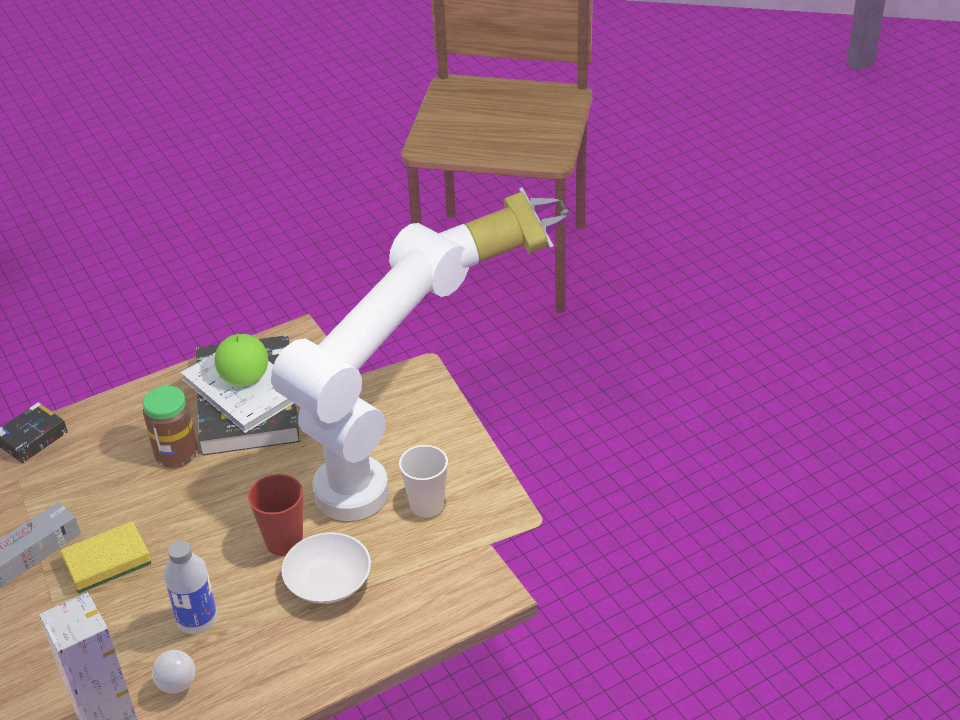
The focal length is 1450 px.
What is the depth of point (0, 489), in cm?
223.5
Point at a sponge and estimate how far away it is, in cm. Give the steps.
Position in the image: (105, 557)
Opposite edges: (69, 571), (142, 542)
Apparent size = sqrt((142 - 69)**2 + (571 - 542)**2) = 79 px
Real size ~ 10.9 cm
Distance = focal length * real size / apparent size = 1450 * 10.9 / 79 = 200.1 cm
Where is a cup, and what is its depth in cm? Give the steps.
Position in the image: (278, 511)
Opposite edges: (275, 474), (275, 554)
Apparent size = 554 - 474 = 80 px
Real size ~ 11.6 cm
Distance = focal length * real size / apparent size = 1450 * 11.6 / 80 = 210.2 cm
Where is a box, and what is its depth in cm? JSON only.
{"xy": [31, 432], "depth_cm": 228.6}
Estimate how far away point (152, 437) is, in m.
2.22
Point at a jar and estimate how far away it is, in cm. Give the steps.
Position in the image: (169, 426)
Opposite edges: (160, 387), (179, 466)
Apparent size = sqrt((179 - 160)**2 + (466 - 387)**2) = 81 px
Real size ~ 12.8 cm
Distance = focal length * real size / apparent size = 1450 * 12.8 / 81 = 229.1 cm
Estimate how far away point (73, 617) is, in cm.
177.9
